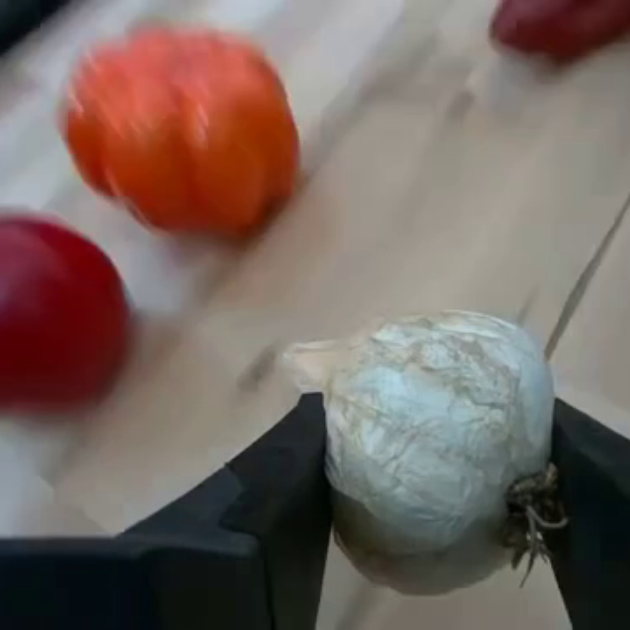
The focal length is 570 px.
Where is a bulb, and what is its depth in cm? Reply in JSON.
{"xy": [342, 455], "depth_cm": 8.4}
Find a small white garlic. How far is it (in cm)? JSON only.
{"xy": [429, 429], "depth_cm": 8.1}
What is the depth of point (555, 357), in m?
0.177
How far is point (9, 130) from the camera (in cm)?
29.4
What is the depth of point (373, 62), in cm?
27.0
